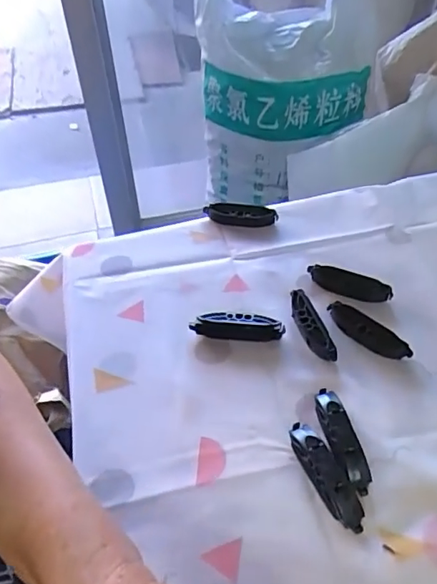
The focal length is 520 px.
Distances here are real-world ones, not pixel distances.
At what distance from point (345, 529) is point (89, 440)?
19.7 cm

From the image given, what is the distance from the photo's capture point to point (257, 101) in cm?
93.6

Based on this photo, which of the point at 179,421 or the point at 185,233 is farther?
the point at 185,233

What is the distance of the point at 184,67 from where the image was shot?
2156mm

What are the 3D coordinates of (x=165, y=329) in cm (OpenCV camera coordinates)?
(-4.7, 3.4, 47.0)

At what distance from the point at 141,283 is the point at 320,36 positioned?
65.4 centimetres

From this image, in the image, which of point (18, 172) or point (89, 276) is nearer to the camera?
point (89, 276)

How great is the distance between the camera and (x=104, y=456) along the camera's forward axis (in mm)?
392

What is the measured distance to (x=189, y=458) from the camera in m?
0.385

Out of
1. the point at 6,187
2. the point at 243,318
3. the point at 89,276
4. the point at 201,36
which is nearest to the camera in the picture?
the point at 243,318

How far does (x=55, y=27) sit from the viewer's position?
222.8 cm

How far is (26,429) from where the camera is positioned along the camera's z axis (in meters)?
0.286

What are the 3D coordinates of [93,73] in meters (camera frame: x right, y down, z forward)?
(-0.263, -0.460, 1.092)

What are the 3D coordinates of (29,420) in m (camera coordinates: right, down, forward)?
(-0.104, 0.071, 0.294)

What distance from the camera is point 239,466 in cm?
37.8

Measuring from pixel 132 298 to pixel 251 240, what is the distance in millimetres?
146

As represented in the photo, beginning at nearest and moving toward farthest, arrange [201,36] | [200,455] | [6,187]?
[200,455] → [201,36] → [6,187]

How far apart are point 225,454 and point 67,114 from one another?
1845mm

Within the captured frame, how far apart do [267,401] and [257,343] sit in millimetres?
60

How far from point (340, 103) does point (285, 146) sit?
128 millimetres

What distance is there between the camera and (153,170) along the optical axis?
1.764 meters

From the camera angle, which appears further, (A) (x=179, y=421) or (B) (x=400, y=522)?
(A) (x=179, y=421)

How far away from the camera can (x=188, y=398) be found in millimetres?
422
